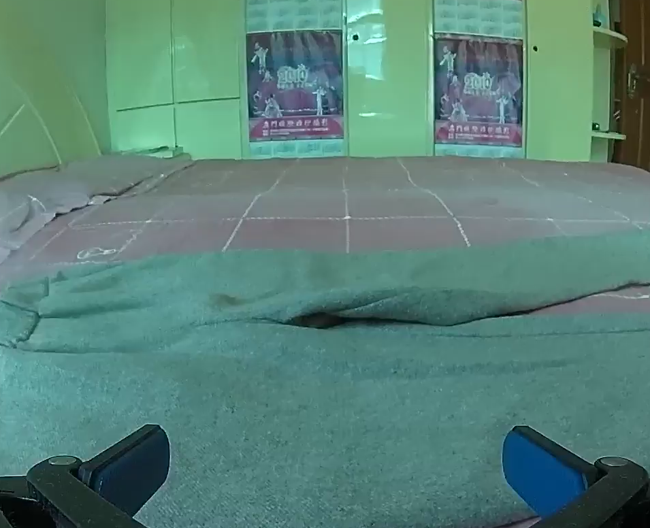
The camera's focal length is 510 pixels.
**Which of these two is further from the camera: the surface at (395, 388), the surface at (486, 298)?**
surface at (486, 298)

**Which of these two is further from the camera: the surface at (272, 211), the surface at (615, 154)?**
surface at (615, 154)

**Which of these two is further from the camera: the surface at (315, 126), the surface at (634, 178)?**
surface at (315, 126)

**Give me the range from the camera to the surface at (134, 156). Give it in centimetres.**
144

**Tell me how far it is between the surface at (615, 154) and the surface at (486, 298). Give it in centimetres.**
263

